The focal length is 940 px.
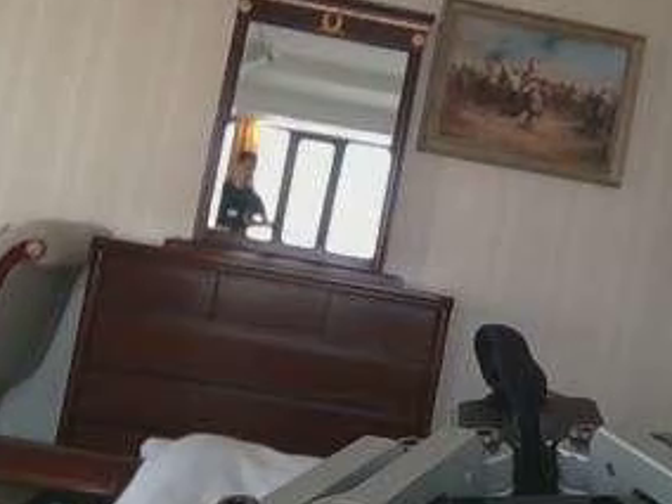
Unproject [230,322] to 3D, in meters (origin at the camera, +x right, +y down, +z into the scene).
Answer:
(-0.327, 0.224, 3.090)

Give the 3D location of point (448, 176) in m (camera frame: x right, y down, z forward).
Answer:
(0.436, -0.292, 3.553)

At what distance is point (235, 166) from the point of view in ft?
11.565

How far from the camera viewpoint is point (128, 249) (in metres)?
3.097

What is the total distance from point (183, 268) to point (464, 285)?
1081 mm

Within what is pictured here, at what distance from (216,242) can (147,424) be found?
29.36 inches

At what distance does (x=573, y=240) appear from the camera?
3.544 metres

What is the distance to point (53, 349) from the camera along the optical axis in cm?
343.4

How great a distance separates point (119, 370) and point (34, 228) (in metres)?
0.538

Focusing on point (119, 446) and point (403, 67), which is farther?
point (403, 67)

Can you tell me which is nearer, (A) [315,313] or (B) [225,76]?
(A) [315,313]

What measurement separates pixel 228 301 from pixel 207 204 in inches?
21.75

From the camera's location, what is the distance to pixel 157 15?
140.22 inches

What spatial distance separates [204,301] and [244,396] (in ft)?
1.081

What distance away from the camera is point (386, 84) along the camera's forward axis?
11.512 ft

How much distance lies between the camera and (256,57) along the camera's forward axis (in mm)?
3515

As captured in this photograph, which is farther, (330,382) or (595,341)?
(595,341)

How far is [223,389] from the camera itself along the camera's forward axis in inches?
121.45

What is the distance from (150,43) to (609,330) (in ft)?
6.738

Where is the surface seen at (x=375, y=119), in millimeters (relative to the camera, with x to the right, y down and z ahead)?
(153, -501, 3514)

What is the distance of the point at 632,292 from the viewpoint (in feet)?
11.616
